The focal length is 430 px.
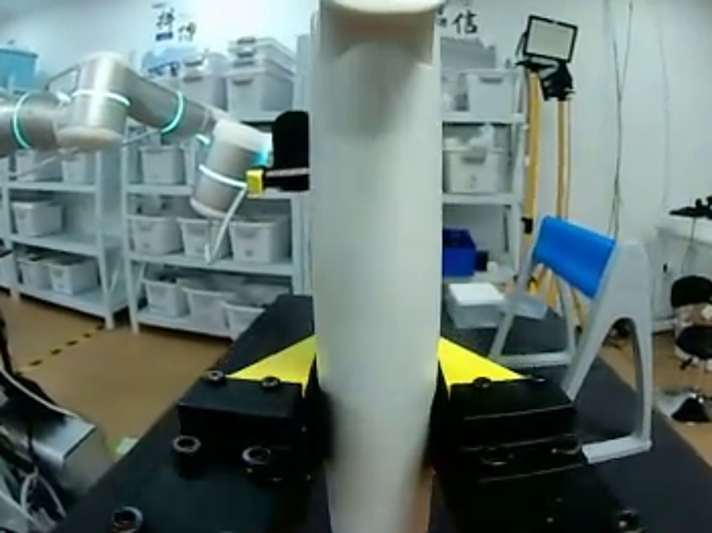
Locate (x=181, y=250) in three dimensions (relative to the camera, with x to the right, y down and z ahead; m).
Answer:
(-1.093, -0.069, 2.537)

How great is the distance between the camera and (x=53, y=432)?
0.96 meters

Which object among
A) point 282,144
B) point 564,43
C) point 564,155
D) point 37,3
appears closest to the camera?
point 282,144

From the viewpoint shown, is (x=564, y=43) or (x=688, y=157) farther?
(x=688, y=157)

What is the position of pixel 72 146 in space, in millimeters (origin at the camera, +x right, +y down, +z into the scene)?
(-551, -200, 668)

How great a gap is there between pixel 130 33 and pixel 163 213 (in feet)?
4.82

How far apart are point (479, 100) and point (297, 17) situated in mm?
1418

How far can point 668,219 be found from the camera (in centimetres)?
212.6

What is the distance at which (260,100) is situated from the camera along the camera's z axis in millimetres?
2154

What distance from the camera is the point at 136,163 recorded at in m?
2.58

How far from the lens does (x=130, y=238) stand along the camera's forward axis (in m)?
2.48

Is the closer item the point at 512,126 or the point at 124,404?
the point at 124,404

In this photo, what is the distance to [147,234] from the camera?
2388mm

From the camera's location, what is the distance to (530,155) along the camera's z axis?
1.93m

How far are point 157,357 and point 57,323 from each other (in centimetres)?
97.3

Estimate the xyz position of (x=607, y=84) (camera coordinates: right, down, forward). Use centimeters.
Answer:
(171.2, -117.2, 234.0)

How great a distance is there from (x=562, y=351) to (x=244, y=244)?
75.58 inches

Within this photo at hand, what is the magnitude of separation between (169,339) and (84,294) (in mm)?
912

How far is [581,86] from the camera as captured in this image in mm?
2369

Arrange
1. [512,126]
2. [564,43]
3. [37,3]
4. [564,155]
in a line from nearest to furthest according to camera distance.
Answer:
[564,43], [564,155], [512,126], [37,3]

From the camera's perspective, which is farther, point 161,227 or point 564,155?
point 161,227

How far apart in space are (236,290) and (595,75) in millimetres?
2725

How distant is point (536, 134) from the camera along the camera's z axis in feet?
6.22
